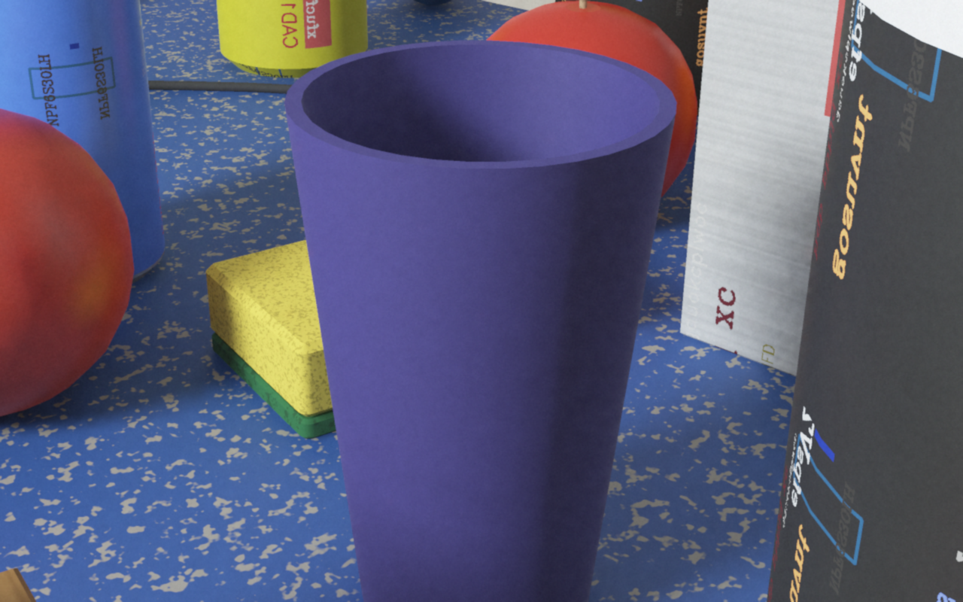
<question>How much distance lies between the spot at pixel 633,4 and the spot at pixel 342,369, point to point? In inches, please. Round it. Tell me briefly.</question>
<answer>Around 13 inches, point to point.</answer>
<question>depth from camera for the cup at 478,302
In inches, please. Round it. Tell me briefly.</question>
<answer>Looks like 9 inches.</answer>
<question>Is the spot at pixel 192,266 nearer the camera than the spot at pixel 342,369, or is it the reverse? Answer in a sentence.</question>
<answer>The spot at pixel 342,369 is nearer.</answer>
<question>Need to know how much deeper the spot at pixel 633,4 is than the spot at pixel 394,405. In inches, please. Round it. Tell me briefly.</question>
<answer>Estimated 12 inches.</answer>
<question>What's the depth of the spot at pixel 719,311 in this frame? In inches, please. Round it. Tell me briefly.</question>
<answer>Close to 15 inches.</answer>
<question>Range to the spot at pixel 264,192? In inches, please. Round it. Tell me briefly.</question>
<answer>Roughly 20 inches.</answer>
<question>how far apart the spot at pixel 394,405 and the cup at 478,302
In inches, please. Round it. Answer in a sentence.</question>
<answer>I'd say 1 inch.</answer>
